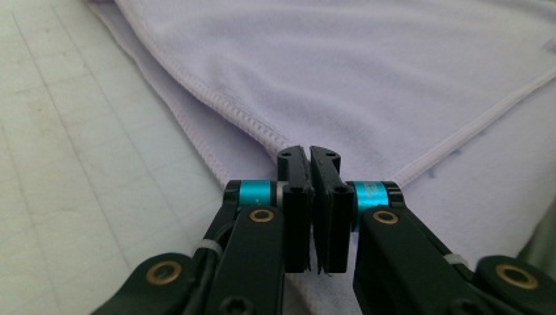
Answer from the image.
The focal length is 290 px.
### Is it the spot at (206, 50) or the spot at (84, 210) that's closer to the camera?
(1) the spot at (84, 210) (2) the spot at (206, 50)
1

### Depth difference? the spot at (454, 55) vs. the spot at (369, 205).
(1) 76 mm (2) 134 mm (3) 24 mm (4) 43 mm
2

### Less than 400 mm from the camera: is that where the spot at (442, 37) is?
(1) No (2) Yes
2

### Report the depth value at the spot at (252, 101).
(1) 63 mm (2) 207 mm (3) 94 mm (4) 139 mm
4

